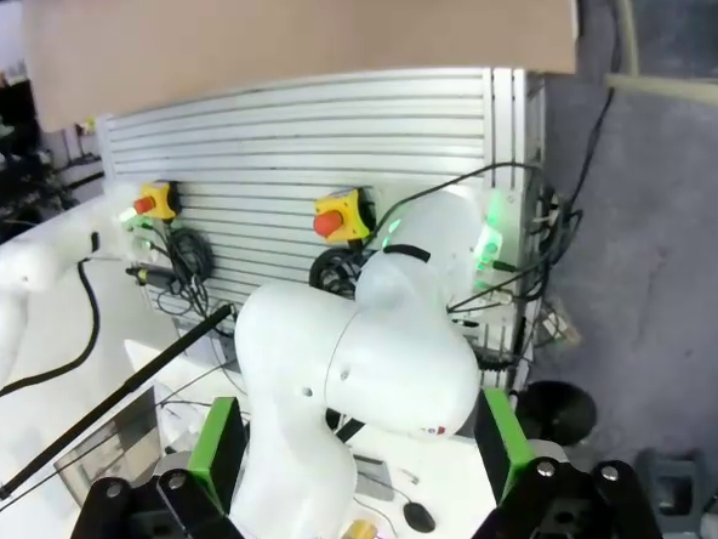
Checking: how far is the point at (154, 117) from my camera right now? (Unit: centimetres)

In this image, the depth of the point at (154, 117) is roughly 89.5 centimeters.

Checking: how far is the point at (86, 130) from my camera right now? (Unit: centimetres)

In this image, the depth of the point at (86, 130) is roughly 223.2 centimeters.

Checking: how far is the point at (239, 107) from my camera right now? (Unit: centimetres)

In this image, the depth of the point at (239, 107) is roughly 78.4 centimeters.

Checking: how far is the point at (565, 321) from my camera right now? (Unit: centimetres)

In this image, the depth of the point at (565, 321) is roughly 148.7 centimeters.

